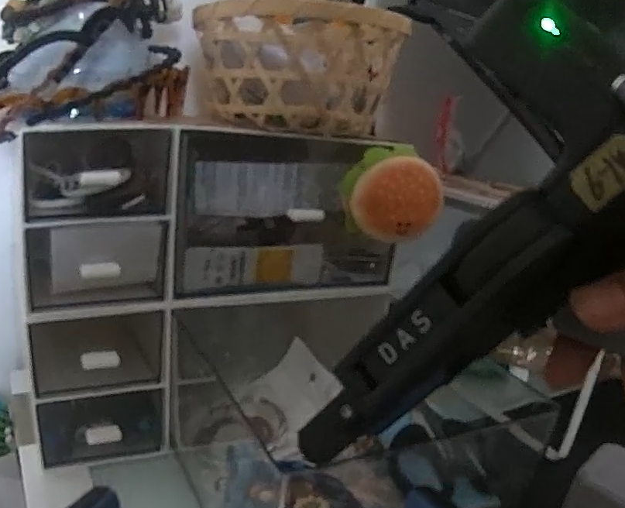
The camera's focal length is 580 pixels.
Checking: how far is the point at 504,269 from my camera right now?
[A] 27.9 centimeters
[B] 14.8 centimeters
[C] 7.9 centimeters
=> [B]
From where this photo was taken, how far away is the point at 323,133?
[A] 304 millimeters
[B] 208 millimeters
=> [A]
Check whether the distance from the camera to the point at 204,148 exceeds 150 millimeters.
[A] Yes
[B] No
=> [A]
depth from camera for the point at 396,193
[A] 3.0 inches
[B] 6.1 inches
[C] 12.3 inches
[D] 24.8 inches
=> [C]
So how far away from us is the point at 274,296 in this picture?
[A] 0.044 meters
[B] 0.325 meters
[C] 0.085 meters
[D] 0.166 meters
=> [B]
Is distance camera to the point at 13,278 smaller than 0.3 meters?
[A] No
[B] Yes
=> [A]
